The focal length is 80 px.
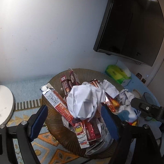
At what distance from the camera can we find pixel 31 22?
0.158m

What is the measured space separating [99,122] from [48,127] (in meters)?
0.093

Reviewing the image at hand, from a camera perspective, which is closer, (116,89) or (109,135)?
(109,135)

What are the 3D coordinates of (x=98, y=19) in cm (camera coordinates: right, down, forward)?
(6.8, -23.7, 24.6)

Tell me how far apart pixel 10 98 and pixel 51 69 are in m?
0.186

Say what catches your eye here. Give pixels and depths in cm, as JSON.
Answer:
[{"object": "round brown ribbed basket", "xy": [54, 120], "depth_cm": 15.5}, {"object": "blue patterned tablecloth", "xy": [23, 90], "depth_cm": 22.6}, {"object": "dark screen", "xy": [129, 26], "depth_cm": 19.6}]

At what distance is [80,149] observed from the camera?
12.1 cm

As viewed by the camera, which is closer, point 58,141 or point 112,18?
point 58,141

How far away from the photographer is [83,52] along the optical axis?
1.071 ft

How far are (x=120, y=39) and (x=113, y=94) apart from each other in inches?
6.67

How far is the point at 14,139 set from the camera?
0.112 metres

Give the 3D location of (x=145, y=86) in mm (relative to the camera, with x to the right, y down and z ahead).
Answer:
(354, 23, 367)

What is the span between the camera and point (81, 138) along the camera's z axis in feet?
0.382

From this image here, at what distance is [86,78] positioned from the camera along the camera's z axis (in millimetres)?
278

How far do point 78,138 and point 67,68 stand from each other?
0.273m

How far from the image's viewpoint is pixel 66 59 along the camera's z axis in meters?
0.310

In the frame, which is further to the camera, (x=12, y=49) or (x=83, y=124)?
(x=12, y=49)

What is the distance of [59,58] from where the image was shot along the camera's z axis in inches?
11.46
